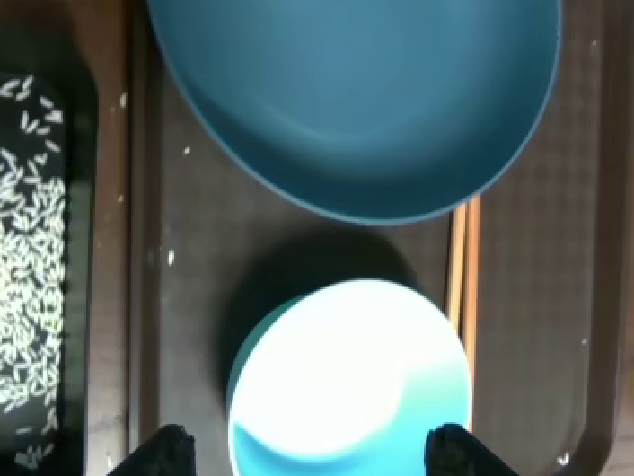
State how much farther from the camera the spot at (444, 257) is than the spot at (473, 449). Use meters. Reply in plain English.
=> The distance from the camera to the spot at (444, 257) minus the distance to the spot at (473, 449) comes out to 0.246 m.
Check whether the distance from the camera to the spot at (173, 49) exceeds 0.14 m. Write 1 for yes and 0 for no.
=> 1
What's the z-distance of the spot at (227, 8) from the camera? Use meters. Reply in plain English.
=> The photo places the spot at (227, 8) at a depth of 0.266 m.
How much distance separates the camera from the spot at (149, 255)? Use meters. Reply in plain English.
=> The spot at (149, 255) is at a depth of 0.258 m.
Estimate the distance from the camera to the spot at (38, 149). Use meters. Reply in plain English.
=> The distance from the camera to the spot at (38, 149) is 0.239 m.
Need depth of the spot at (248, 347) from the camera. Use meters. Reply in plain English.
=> The camera sees the spot at (248, 347) at a depth of 0.259 m.
